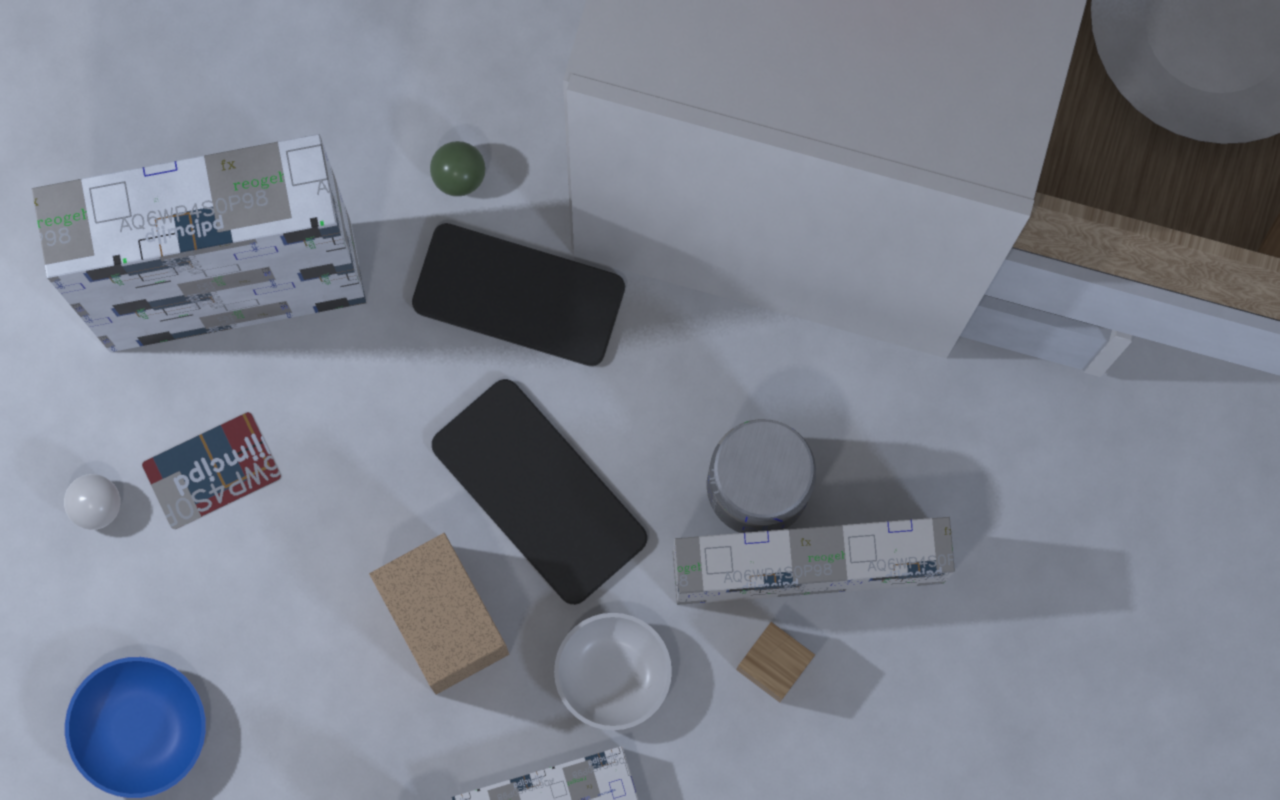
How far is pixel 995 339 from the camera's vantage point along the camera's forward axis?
8.198ft

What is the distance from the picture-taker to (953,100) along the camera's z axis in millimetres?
2042

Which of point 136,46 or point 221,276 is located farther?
point 136,46

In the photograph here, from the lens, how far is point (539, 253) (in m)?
2.530

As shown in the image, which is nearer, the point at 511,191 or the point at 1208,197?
the point at 1208,197

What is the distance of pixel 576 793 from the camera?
2.450 meters

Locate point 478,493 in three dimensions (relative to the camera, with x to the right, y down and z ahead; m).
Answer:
(-0.114, 0.066, 2.504)

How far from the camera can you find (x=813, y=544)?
2421mm

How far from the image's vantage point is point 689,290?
2.536 metres

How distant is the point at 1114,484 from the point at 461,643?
48.4cm

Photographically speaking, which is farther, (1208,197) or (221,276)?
(221,276)

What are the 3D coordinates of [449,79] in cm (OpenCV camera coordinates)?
(-13.8, -23.2, 255.8)

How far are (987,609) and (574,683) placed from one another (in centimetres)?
29.7

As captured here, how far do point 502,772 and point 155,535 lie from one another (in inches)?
11.74

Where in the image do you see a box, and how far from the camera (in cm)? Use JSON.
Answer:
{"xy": [813, 560], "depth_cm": 241.9}

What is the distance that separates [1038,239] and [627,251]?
39.9 cm

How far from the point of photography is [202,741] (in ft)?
8.062

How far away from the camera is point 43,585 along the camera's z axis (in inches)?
98.40

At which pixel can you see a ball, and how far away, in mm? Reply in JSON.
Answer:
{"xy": [92, 501], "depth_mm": 2469}
